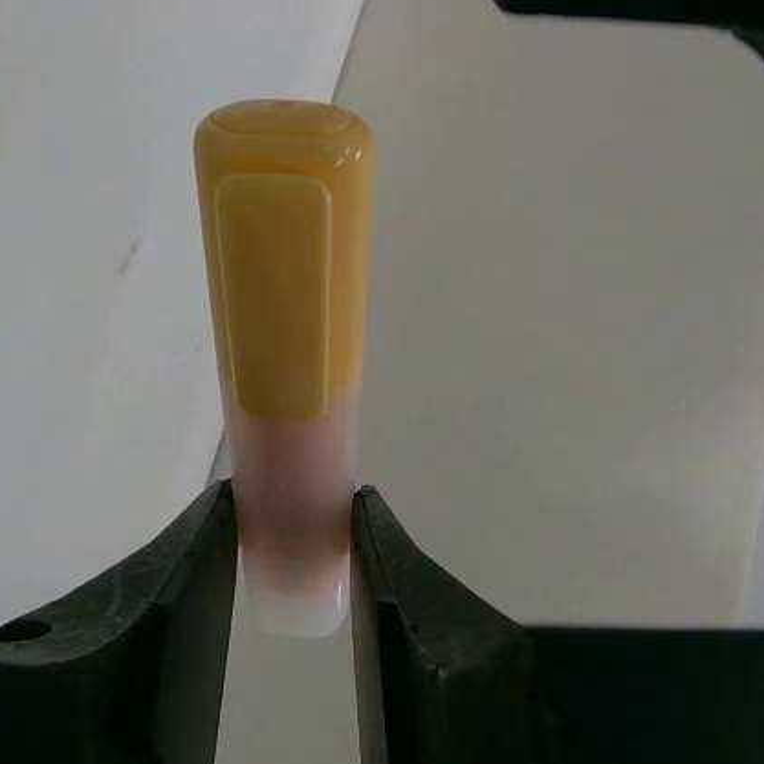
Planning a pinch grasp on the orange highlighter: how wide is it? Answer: 0.9in
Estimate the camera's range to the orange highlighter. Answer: 3.5in
